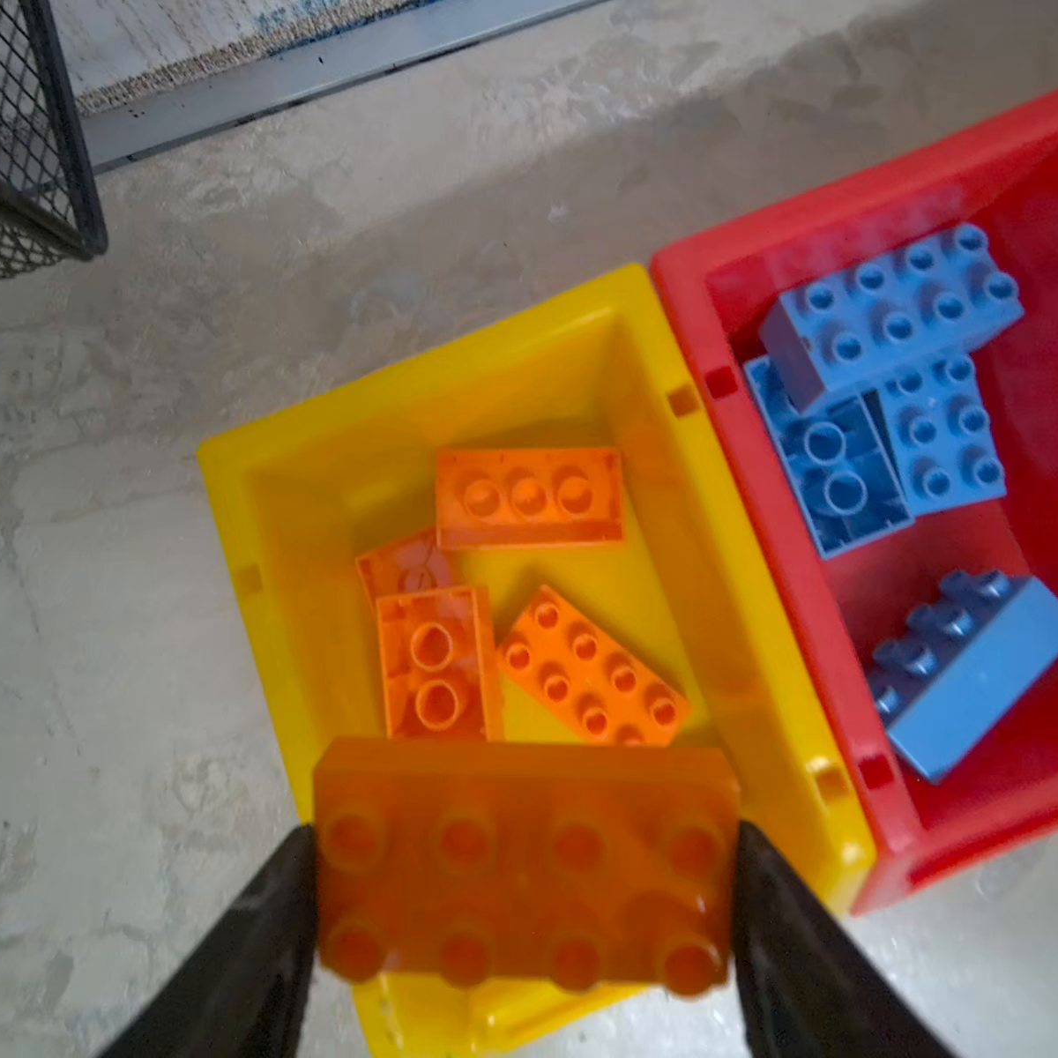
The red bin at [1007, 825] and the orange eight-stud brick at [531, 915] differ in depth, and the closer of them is the orange eight-stud brick.
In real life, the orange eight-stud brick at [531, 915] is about 59 millimeters long.
